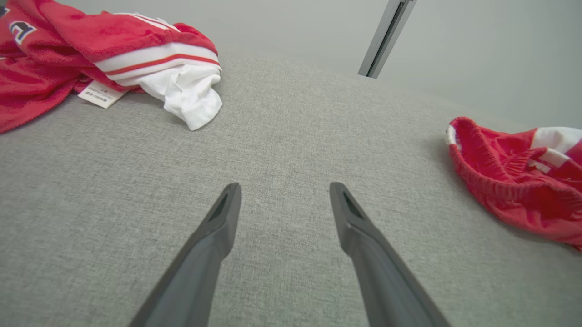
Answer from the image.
Q1. By how much does the camera's distance to the spot at pixel x=316, y=91 exceed its distance to the spot at pixel x=362, y=242? I need it in m.
A1. I'd say 0.204 m.

